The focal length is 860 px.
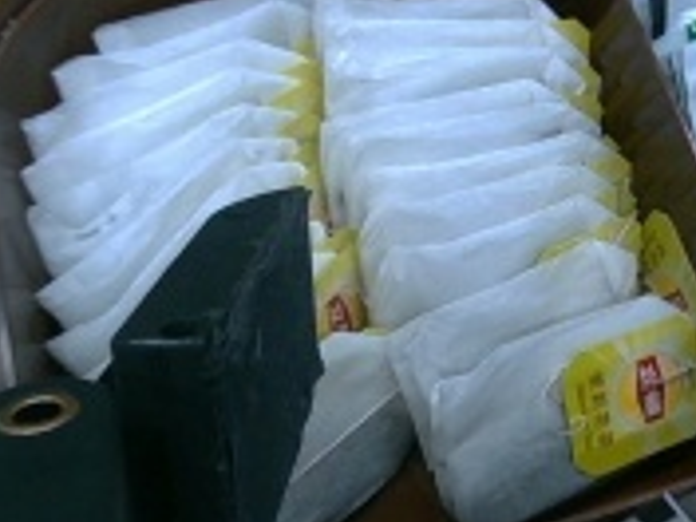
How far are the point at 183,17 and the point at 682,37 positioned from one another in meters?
0.102

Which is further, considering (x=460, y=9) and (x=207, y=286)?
(x=460, y=9)

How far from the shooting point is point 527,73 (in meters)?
0.183

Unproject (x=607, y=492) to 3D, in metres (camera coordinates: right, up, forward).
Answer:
(0.054, -0.049, 0.173)

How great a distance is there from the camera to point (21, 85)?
0.169 meters

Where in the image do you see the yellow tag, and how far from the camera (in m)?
(634,397), 0.165 m

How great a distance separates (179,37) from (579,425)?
0.367 ft

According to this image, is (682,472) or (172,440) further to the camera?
(682,472)

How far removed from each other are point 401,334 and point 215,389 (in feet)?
0.289

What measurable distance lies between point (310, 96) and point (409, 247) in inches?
1.73

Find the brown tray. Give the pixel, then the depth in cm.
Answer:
[13, 65], 16.5 cm

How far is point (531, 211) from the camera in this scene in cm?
17.0

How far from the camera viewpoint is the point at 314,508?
169 millimetres

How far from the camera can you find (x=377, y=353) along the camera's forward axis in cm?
16.4

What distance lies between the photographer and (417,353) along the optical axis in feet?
0.534

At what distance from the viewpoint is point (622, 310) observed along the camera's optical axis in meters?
0.166

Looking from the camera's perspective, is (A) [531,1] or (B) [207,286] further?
(A) [531,1]

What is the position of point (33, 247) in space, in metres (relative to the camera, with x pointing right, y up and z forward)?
(-0.055, 0.002, 0.163)

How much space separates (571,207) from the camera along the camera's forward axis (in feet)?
0.560
